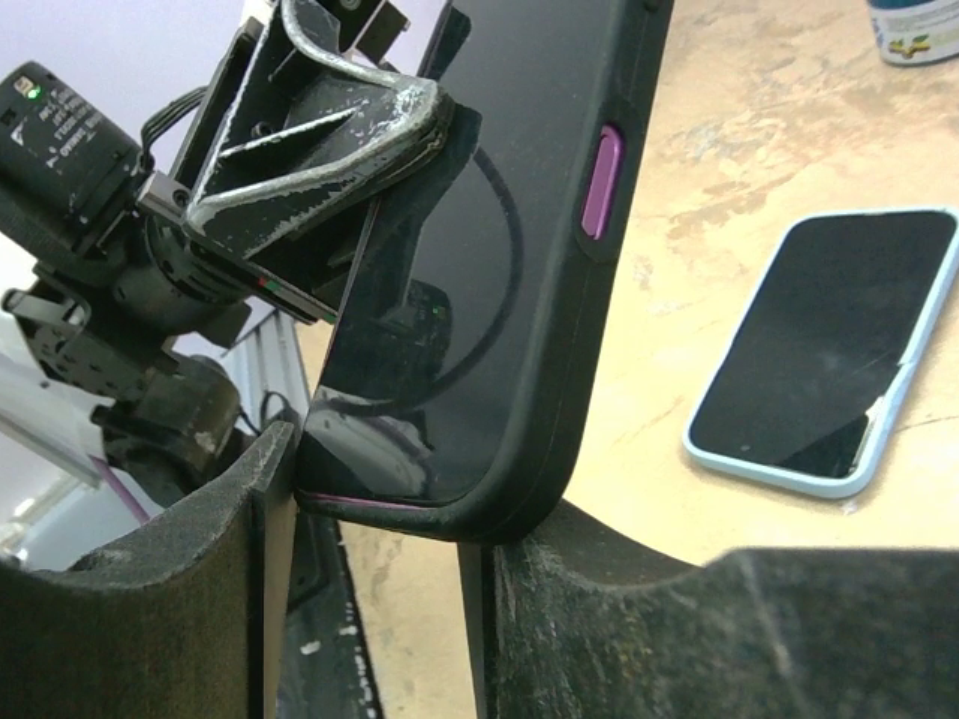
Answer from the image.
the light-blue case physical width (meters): 0.079
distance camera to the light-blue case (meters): 0.285
